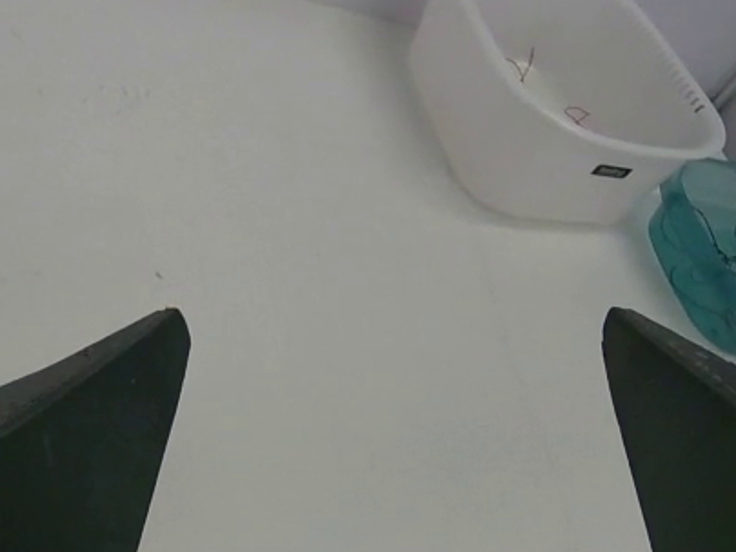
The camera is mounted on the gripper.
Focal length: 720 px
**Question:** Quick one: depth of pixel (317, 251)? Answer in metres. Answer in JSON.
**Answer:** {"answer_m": 0.614}

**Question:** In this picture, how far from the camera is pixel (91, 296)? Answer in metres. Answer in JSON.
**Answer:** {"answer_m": 0.508}

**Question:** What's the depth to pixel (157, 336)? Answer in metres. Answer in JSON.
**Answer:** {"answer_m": 0.129}

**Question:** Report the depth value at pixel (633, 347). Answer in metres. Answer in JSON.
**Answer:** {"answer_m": 0.126}

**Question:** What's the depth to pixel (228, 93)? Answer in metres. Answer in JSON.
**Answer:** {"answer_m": 0.700}

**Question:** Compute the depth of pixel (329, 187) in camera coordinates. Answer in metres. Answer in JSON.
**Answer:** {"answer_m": 0.668}

